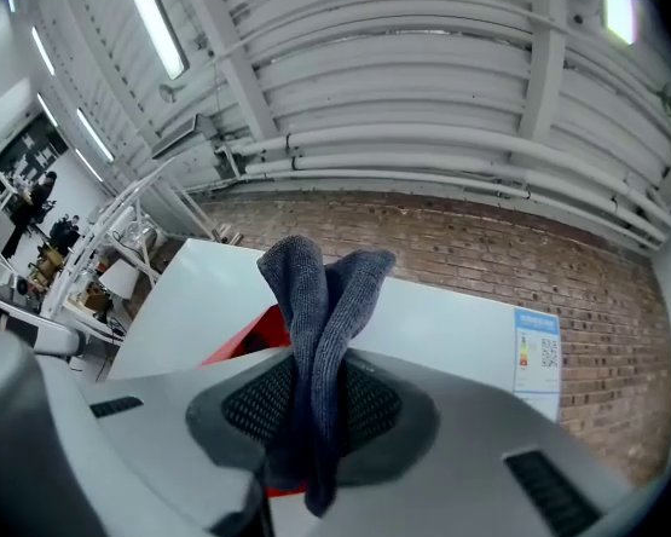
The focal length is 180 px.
- Can you tell how far the dark blue-grey cloth at pixel (319,306) is from the camera?
- About 3.9 in from the camera.
- Can you tell how far pixel (482,283) is from the camera?
- About 29.2 in from the camera.
- Can you tell how far pixel (480,309) is from the camera?
- About 5.5 in from the camera.
- Can you tell how far pixel (386,121) is from the camera?
- About 42.0 in from the camera.
- Can you tell how far pixel (323,108) is from the camera?
- About 42.8 in from the camera.
- Can you tell how far pixel (185,125) is from the camera?
- About 43.0 in from the camera.
